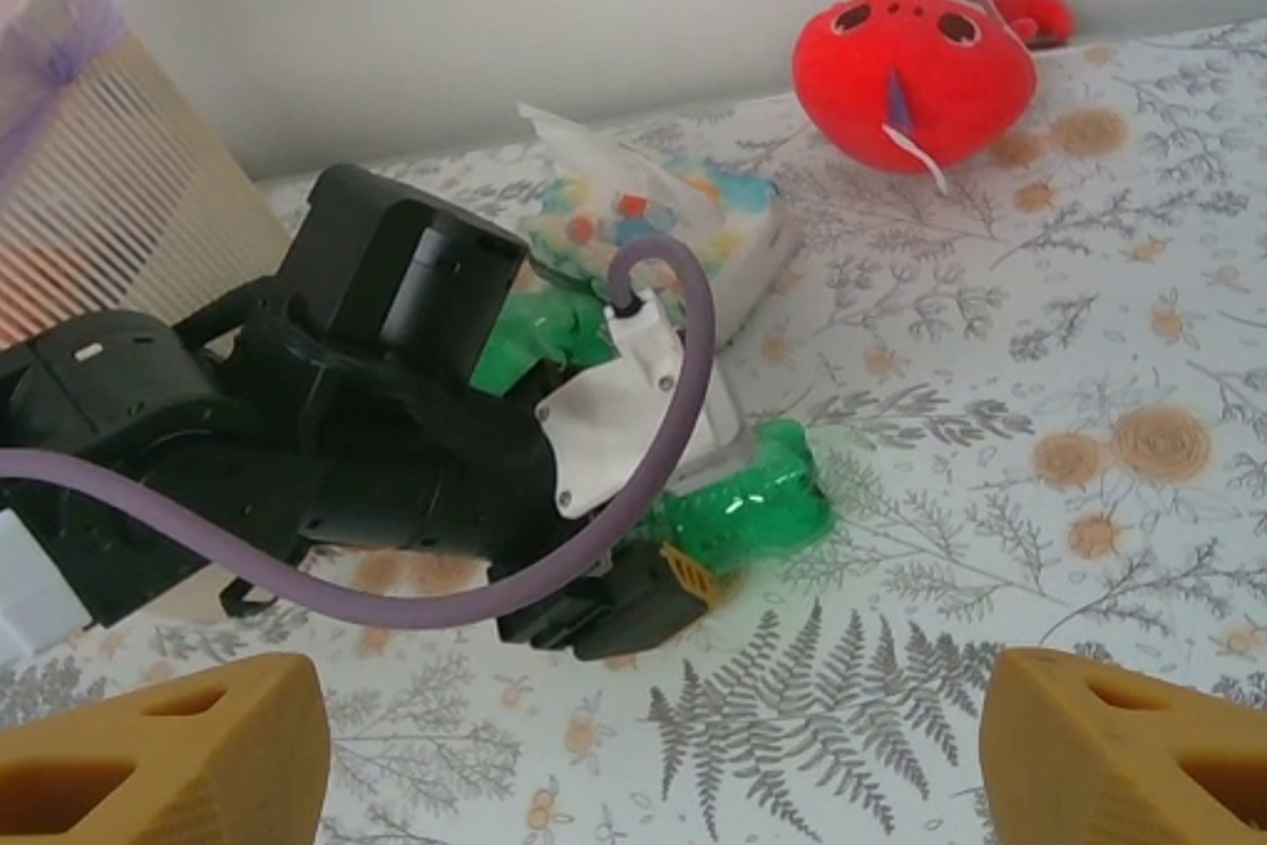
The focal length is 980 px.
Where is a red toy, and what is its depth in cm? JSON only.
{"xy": [912, 73], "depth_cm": 50.1}
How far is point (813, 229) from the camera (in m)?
0.58
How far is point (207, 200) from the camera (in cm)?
46.5
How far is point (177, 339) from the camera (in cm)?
28.9
